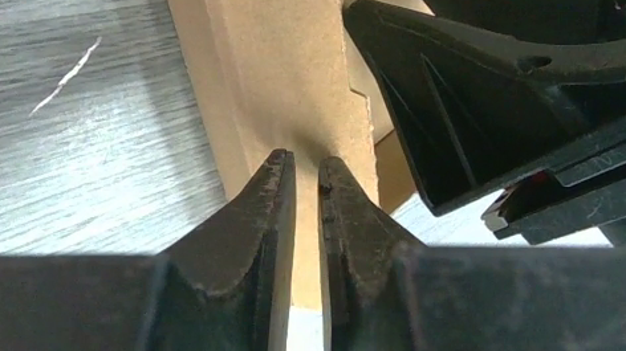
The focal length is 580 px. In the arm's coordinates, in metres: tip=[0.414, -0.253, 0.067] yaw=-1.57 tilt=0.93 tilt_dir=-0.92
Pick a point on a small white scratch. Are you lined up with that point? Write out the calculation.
Small white scratch: pixel (84, 58)
Going straight down, the gripper lands at: (225, 125)
Error right in the image ≈ -0.033 m
Error up in the image ≈ 0.025 m
Image right, in the arm's axes = (cos(yaw), sin(yaw)) = (cos(-1.57), sin(-1.57)) = (0.001, -1.000)
Image up, in the arm's axes = (-sin(yaw), cos(yaw)) = (1.000, 0.001)
Move = error right × image right + error up × image up = -0.033 × (0.001, -1.000) + 0.025 × (1.000, 0.001) = (0.025, 0.033) m
New position = tip + move = (0.414, -0.253) + (0.025, 0.033) = (0.439, -0.220) m
Distance to move = √(0.025² + 0.033²) = 0.041 m
Lined up (within 0.02 m)? 0.041 ≥ 0.02, so no
